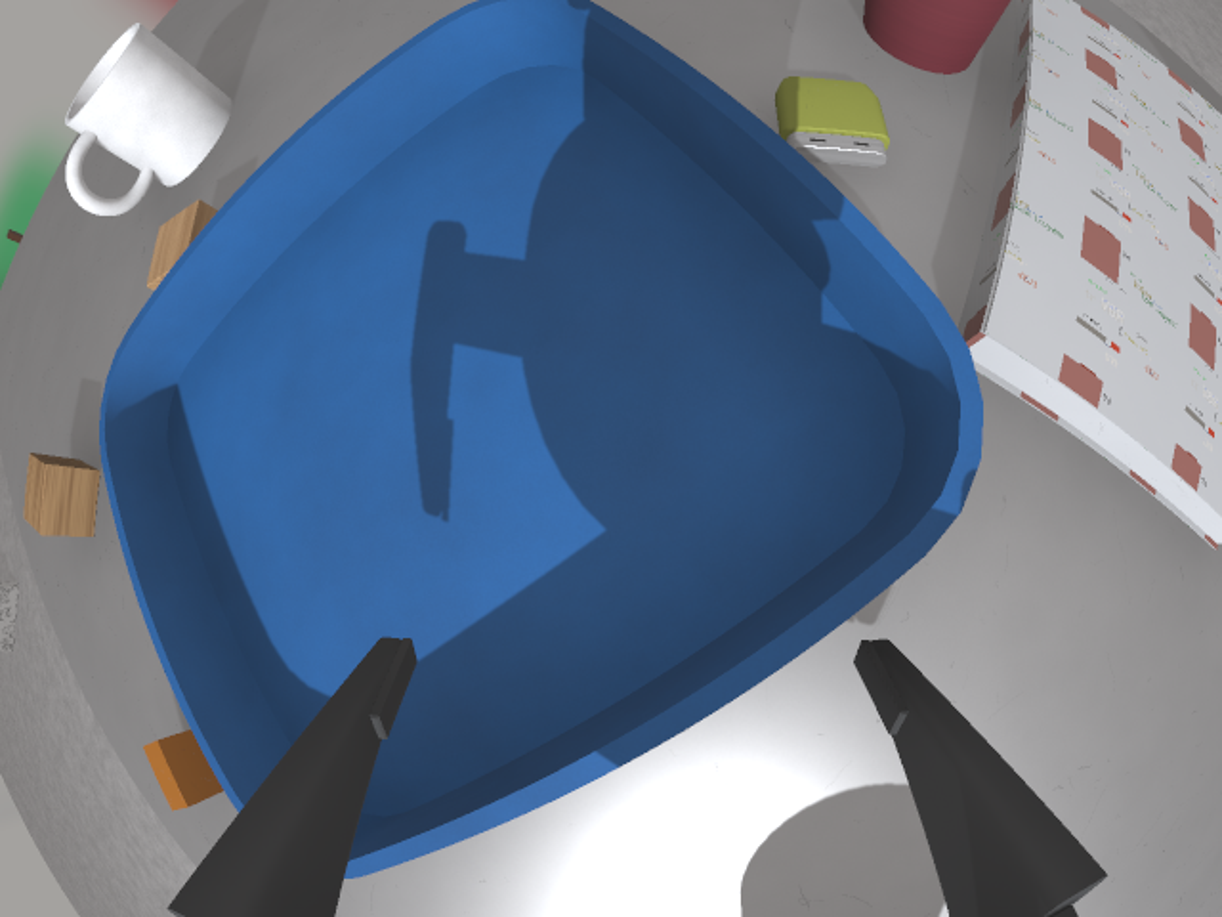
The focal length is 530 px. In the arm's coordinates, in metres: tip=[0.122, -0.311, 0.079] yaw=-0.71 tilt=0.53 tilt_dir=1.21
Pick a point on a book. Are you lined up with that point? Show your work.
Book: at (1108, 256)
Going straight down, the gripper lands at: (650, 645)
Gap right in the picture ≈ 0.141 m
Gap up in the picture ≈ 0.108 m
Picture right, in the arm's axes = (cos(yaw), sin(yaw)) = (cos(-0.71), sin(-0.71)) = (0.758, -0.652)
Picture up, in the arm's axes = (-sin(yaw), cos(yaw)) = (0.652, 0.758)
Move = gap right × picture right + gap up × picture up = 0.141 × (0.758, -0.652) + 0.108 × (0.652, 0.758) = (0.177, -0.010) m
New position = tip + move = (0.122, -0.311) + (0.177, -0.010) = (0.299, -0.321) m
Length of the move = √(0.177² + (-0.010)²) = 0.177 m
Lined up (within 0.02 m)? 0.177 ≥ 0.02, so no
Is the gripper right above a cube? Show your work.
Cube: at (62, 495)
Going straight down, the gripper lands at: (650, 645)
Gap right in the picture ≈ -0.294 m
Gap up in the picture ≈ 0.026 m
Picture right, in the arm's axes = (cos(yaw), sin(yaw)) = (cos(-0.71), sin(-0.71)) = (0.758, -0.652)
Picture up, in the arm's axes = (-sin(yaw), cos(yaw)) = (0.652, 0.758)
Move = gap right × picture right + gap up × picture up = -0.294 × (0.758, -0.652) + 0.026 × (0.652, 0.758) = (-0.206, 0.211) m
New position = tip + move = (0.122, -0.311) + (-0.206, 0.211) = (-0.084, -0.100) m
Length of the move = √((-0.206)² + 0.211²) = 0.295 m
Lined up (within 0.02 m)? 0.295 ≥ 0.02, so no
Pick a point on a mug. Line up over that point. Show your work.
Mug: at (146, 121)
Going straight down, the gripper lands at: (650, 645)
Gap right in the picture ≈ -0.251 m
Gap up in the picture ≈ 0.217 m
Picture right, in the arm's axes = (cos(yaw), sin(yaw)) = (cos(-0.71), sin(-0.71)) = (0.758, -0.652)
Picture up, in the arm's axes = (-sin(yaw), cos(yaw)) = (0.652, 0.758)
Move = gap right × picture right + gap up × picture up = -0.251 × (0.758, -0.652) + 0.217 × (0.652, 0.758) = (-0.049, 0.328) m
New position = tip + move = (0.122, -0.311) + (-0.049, 0.328) = (0.073, 0.017) m
Length of the move = √((-0.049)² + 0.328²) = 0.332 m
Already lined up (within 0.02 m)? 0.332 ≥ 0.02, so no
